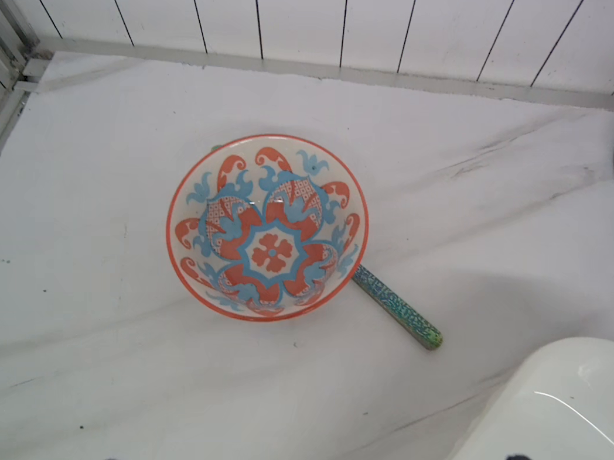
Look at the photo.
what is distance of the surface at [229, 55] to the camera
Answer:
about 39.0 cm
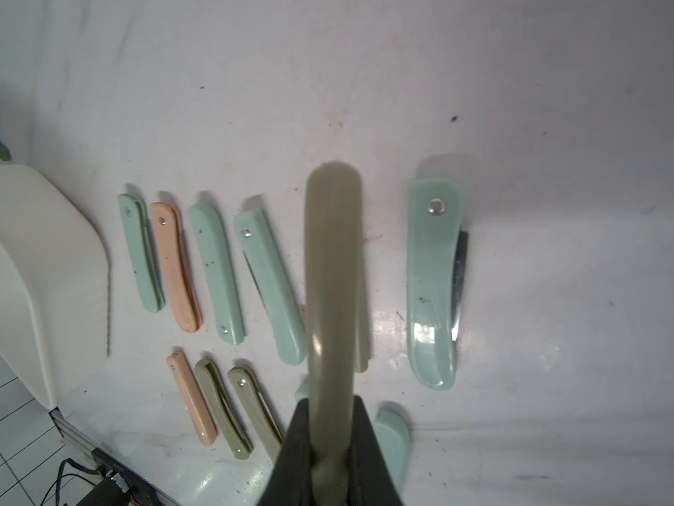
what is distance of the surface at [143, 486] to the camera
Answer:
about 46.2 cm
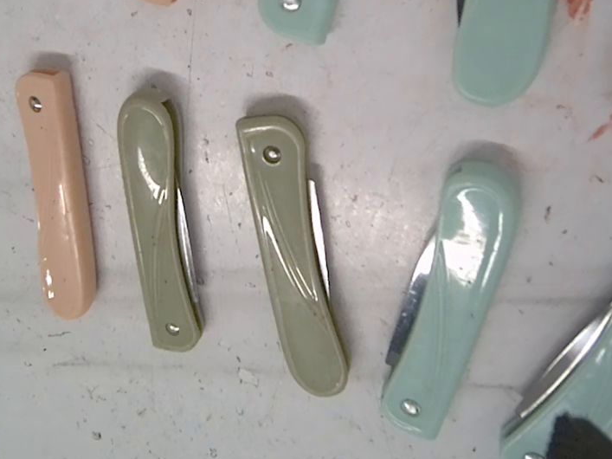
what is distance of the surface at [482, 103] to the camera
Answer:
about 15.9 cm
